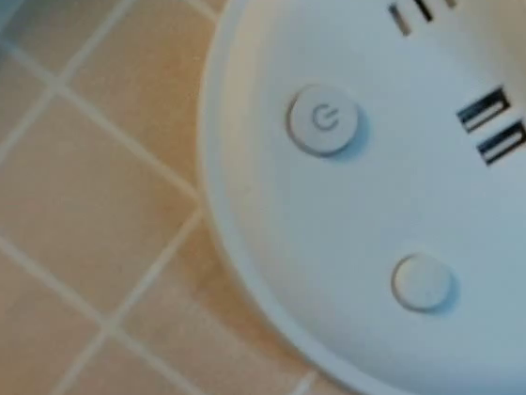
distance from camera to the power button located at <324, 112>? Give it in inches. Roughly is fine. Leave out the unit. 7
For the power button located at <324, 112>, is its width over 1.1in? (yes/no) No
